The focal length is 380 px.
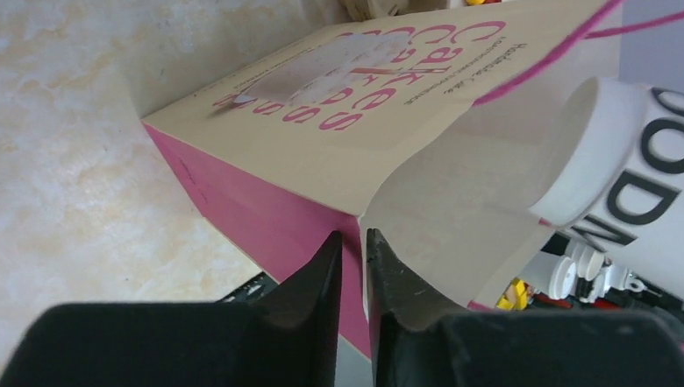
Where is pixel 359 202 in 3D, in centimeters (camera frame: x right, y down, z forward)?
(0.6, 0.3, 12.3)

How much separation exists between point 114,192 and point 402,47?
10.15 inches

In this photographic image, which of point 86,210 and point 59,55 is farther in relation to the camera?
point 86,210

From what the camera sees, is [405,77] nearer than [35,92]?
Yes

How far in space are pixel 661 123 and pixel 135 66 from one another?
1.099ft

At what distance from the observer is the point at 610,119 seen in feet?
0.422

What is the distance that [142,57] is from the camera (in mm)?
304

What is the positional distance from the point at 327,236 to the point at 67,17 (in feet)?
0.868

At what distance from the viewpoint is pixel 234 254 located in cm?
40.8

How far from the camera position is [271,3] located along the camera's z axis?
1.165ft

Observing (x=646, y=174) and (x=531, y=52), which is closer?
(x=646, y=174)

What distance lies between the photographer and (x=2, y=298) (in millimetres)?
293

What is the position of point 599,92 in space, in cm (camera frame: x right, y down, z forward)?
(9.4, -3.7, 13.4)

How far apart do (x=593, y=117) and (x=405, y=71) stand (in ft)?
0.325

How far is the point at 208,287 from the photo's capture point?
0.398m

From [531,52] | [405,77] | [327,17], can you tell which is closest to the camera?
[531,52]

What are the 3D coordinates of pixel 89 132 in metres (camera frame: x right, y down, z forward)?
(-0.195, -0.047, 0.296)

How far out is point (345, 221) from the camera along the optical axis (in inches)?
4.99

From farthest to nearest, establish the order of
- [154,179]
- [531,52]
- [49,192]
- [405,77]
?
[154,179]
[49,192]
[405,77]
[531,52]

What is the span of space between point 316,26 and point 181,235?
24.9 cm

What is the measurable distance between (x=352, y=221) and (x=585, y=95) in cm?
11.0

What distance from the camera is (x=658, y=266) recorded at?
134mm

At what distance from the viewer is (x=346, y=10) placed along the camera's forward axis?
0.404m
